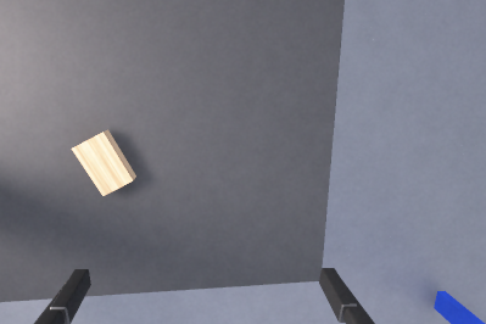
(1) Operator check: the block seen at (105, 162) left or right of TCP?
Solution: left
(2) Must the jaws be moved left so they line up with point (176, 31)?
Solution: yes
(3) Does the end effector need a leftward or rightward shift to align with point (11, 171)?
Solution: left
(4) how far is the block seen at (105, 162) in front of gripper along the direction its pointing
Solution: 21.8 centimeters
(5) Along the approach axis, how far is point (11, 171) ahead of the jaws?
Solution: 23.3 centimeters
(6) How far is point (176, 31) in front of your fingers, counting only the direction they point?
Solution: 25.0 centimeters
